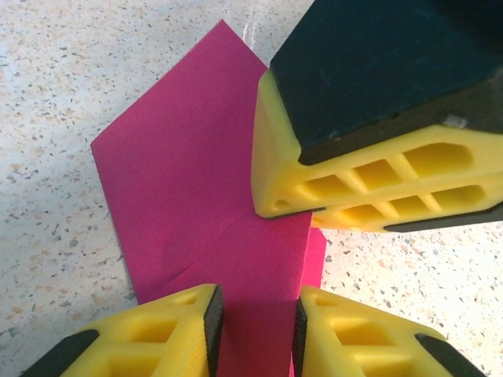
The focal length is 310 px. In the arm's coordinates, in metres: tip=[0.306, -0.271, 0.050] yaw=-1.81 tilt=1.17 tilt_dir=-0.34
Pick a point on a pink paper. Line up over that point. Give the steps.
Pink paper: at (174, 156)
Where the gripper would land: (255, 300)
Error right in the image ≈ -0.034 m
Error up in the image ≈ 0.064 m
Image right, in the arm's axes = (cos(yaw), sin(yaw)) = (cos(-1.81), sin(-1.81)) = (-0.237, -0.972)
Image up, in the arm's axes = (-sin(yaw), cos(yaw)) = (0.972, -0.237)
Move = error right × image right + error up × image up = -0.034 × (-0.237, -0.972) + 0.064 × (0.972, -0.237) = (0.070, 0.018) m
Target = tip + move = (0.306, -0.271) + (0.070, 0.018) = (0.376, -0.253) m
Distance to move = √(0.070² + 0.018²) = 0.072 m
Lined up already (within 0.02 m)? 0.072 ≥ 0.02, so no
